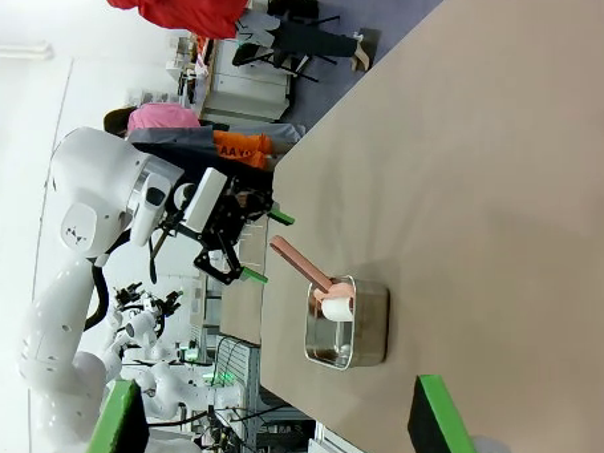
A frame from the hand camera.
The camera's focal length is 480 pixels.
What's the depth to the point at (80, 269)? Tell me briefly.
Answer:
About 61.8 cm from the camera.
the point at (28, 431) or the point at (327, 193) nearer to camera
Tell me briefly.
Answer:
The point at (327, 193), it seems.
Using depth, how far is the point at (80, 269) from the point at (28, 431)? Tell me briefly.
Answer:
Just about 472.3 cm.
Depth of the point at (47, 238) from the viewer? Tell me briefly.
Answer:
Its depth is about 453.8 cm.
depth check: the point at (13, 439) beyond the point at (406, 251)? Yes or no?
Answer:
yes
